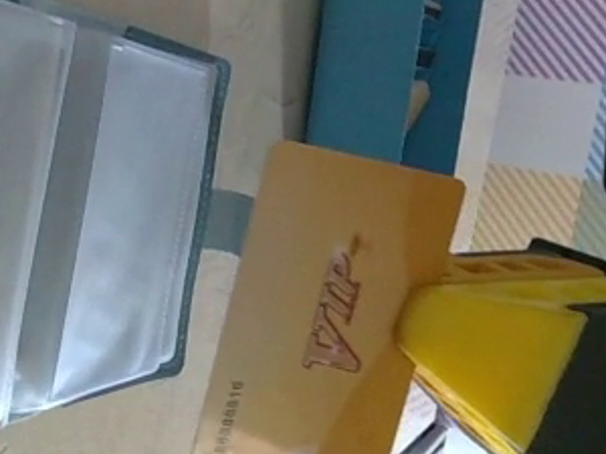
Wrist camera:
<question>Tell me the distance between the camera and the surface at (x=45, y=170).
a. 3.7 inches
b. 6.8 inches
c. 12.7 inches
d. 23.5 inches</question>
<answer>b.</answer>
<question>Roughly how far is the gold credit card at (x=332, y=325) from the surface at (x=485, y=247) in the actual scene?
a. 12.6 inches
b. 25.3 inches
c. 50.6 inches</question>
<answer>b.</answer>
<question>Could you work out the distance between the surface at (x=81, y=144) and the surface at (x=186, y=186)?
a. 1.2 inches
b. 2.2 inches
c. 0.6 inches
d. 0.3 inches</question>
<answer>b.</answer>
